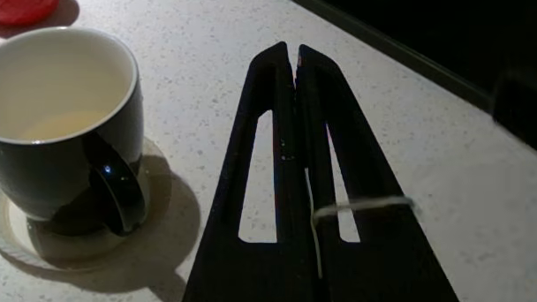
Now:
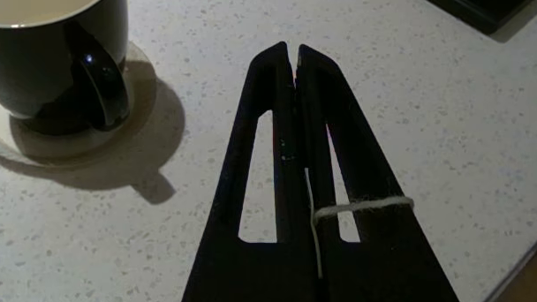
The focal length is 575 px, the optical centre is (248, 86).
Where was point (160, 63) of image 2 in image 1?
[174, 156]
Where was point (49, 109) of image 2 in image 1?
[65, 212]
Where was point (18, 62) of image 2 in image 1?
[36, 168]
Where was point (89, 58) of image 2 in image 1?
[107, 169]
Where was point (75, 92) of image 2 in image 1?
[93, 197]
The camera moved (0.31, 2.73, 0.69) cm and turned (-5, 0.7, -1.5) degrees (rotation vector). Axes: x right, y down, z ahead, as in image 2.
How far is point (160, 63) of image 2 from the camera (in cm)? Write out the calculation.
Same point in image 1: (174, 156)
Lens distortion: small
Without the rotation = (174, 156) rotated by (5, -0.7, 1.5) degrees = (166, 104)
Shift in y = 104 - 63 = 41 px
Pixels from centre = 104 - 86 = 18 px
Depth = (focal length * move down - pixels from centre * move ahead) / shift = (575 * 2.73 - 18 * 0.69) / 41 = (1569.75 - 12.42) / 41 = 1557.33 / 41 = 38.0 cm
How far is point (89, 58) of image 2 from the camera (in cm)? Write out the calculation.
Same point in image 1: (107, 169)
Lens distortion: small
Without the rotation = (107, 169) rotated by (5, -0.7, 1.5) degrees = (99, 115)
Shift in y = 115 - 58 = 57 px
Pixels from centre = 115 - 86 = 29 px
Depth = (focal length * move down - pixels from centre * move ahead) / shift = (575 * 2.73 - 29 * 0.69) / 57 = (1569.75 - 20.01) / 57 = 1549.74 / 57 = 27.2 cm
